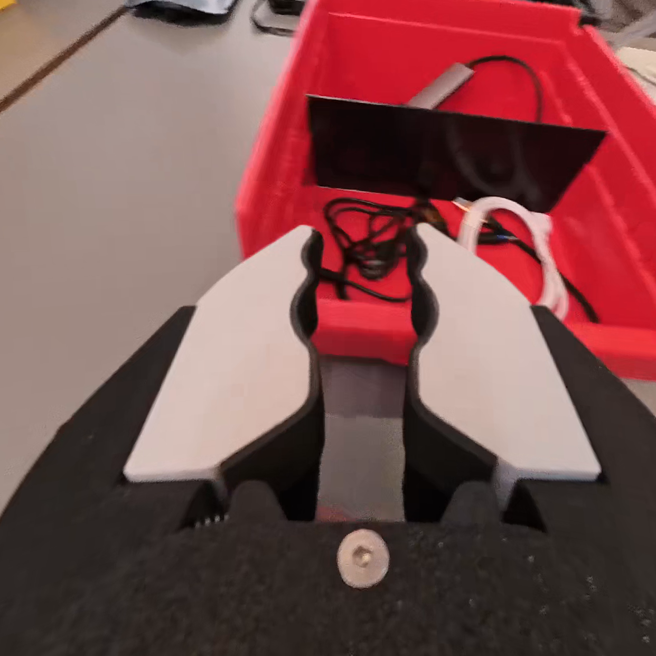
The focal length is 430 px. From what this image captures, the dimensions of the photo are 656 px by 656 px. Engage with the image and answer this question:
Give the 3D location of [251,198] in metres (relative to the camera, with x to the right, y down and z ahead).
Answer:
(-0.028, -0.052, 0.160)

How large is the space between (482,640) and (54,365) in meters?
0.242

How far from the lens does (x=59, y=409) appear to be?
223mm

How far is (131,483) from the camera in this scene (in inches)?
2.69

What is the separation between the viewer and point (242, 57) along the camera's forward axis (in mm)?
422

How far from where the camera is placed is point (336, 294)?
26.0 cm

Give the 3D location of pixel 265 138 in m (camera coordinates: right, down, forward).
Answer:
(-0.027, -0.085, 0.178)

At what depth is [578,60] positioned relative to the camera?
280mm

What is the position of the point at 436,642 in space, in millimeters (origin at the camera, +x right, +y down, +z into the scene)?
(11, 31, 48)

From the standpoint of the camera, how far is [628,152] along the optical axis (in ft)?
0.738

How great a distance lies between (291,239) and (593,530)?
90mm

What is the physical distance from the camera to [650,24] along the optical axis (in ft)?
1.243

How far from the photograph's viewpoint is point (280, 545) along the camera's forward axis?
0.056 meters

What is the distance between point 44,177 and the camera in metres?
0.311
